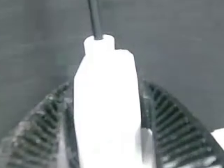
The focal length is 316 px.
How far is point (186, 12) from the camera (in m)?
0.167
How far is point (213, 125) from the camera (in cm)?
18.0
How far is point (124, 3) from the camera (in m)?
0.154
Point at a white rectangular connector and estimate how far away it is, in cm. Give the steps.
Pixel: (107, 117)
Edges: (74, 122), (140, 119)
Size in pixels = √((140 - 74)² + (122 - 119)²) = 66 px
True size ≈ 2.4 cm
Depth = focal length × true size / size in pixels = 316 × 2.4 / 66 = 11.5 cm
